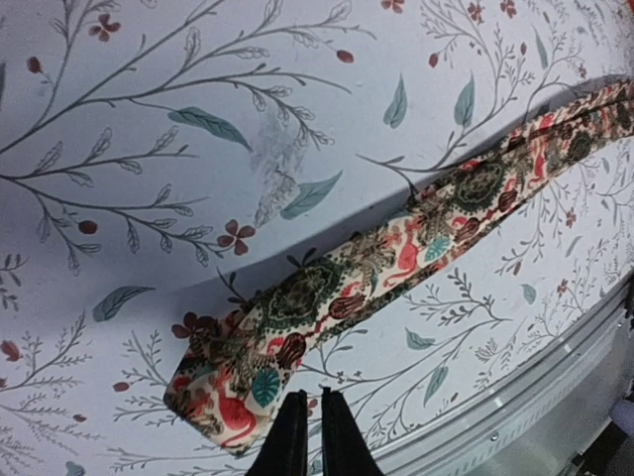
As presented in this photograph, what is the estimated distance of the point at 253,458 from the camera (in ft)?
0.549

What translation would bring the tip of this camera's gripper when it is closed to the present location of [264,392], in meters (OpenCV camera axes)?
(-0.020, 0.010, 0.027)

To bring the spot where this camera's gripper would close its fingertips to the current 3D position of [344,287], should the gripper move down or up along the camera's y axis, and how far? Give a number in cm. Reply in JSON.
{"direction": "up", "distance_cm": 2.8}

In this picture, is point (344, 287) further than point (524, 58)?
No

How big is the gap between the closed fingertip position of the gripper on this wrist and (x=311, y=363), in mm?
72

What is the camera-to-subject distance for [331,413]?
0.251 feet

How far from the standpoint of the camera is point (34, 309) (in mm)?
111

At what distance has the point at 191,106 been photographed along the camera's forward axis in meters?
0.118

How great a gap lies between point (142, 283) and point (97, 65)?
9.0 centimetres

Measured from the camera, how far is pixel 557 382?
283 millimetres

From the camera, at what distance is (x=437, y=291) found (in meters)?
0.181

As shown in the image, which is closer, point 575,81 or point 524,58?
point 524,58

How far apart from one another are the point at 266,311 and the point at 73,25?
5.61 inches

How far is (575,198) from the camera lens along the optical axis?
217 mm

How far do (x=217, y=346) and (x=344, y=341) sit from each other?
6.9 cm

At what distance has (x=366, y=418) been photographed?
189mm

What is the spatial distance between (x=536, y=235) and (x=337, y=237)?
157 millimetres

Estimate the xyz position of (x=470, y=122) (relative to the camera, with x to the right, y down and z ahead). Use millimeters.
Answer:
(84, -60, 163)

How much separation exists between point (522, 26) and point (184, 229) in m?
0.232

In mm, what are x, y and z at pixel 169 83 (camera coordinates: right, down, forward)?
(-55, -57, 113)

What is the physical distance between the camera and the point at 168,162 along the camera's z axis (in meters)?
0.120

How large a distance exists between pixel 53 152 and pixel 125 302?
6.9 cm

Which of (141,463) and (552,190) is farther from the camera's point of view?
(552,190)

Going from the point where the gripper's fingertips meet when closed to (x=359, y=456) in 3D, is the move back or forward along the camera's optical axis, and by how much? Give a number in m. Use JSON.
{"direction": "back", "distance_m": 0.034}

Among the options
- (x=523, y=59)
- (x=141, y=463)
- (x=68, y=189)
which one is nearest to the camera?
(x=68, y=189)

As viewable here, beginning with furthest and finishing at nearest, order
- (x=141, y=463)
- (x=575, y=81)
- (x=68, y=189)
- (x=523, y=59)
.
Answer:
(x=575, y=81) > (x=523, y=59) > (x=141, y=463) > (x=68, y=189)

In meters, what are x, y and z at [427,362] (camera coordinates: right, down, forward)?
(0.071, 0.081, 0.194)
